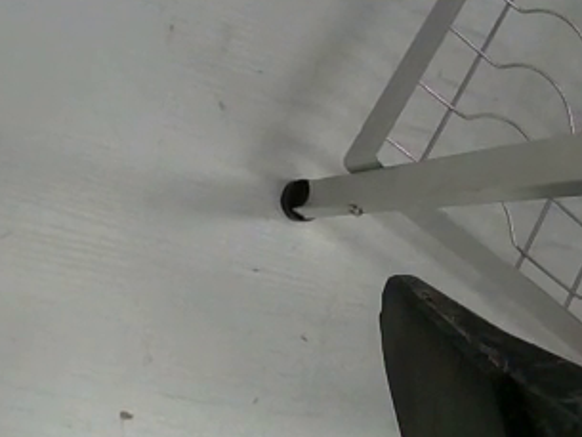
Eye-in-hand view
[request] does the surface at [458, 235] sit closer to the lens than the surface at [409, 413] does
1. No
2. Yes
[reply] 1
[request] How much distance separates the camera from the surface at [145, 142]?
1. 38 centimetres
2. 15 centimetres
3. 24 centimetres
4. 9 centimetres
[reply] 1
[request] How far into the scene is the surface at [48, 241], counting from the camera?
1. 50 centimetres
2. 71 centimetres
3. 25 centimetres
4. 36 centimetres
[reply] 4
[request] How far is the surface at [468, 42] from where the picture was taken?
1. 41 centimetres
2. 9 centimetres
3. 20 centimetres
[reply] 1
